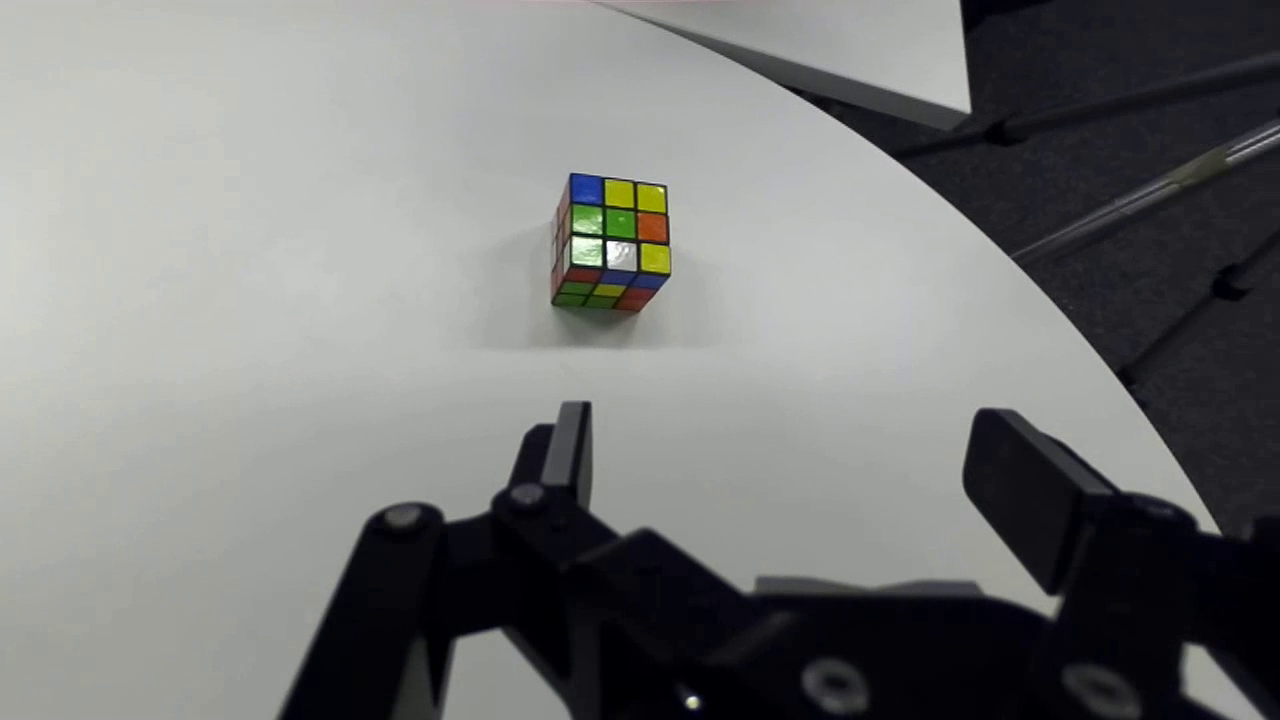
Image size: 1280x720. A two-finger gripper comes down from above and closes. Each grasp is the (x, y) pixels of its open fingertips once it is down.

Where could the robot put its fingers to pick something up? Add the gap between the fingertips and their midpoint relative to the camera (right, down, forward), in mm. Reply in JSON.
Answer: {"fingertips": [[529, 245], [676, 267]], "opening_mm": 83, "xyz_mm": [-13, -56, 375]}

